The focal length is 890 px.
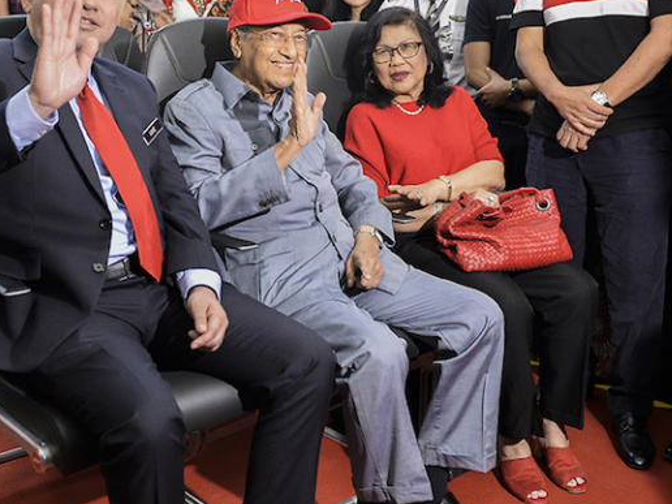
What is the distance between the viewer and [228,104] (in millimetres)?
2471

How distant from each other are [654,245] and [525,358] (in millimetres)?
643

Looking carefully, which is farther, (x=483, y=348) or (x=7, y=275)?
(x=483, y=348)

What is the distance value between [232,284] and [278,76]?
24.0 inches

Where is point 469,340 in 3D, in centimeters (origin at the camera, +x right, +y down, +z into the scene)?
(35, 23, 240)

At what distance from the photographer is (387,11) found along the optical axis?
288cm

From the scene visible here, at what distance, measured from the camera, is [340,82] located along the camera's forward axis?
121 inches

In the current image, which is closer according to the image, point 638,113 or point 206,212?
point 206,212

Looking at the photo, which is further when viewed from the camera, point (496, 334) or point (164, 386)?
point (496, 334)

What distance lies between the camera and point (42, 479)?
265 cm

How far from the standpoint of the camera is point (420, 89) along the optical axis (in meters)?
2.89

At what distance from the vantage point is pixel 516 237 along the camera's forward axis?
8.73ft

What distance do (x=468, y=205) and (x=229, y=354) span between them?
99 cm

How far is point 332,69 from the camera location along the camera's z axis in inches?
120

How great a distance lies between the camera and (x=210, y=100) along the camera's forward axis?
2.43m

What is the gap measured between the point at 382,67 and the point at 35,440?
1625 millimetres

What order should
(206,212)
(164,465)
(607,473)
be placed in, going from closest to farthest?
1. (164,465)
2. (206,212)
3. (607,473)

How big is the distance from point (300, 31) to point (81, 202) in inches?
36.4

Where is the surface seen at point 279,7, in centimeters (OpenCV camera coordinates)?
(-16, -69, 247)

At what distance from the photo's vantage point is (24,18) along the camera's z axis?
2.49 meters

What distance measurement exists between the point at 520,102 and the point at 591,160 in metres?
0.52

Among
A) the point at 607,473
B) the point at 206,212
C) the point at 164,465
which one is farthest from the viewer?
the point at 607,473

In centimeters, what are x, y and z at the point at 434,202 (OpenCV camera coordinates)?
(30, -16, 282)
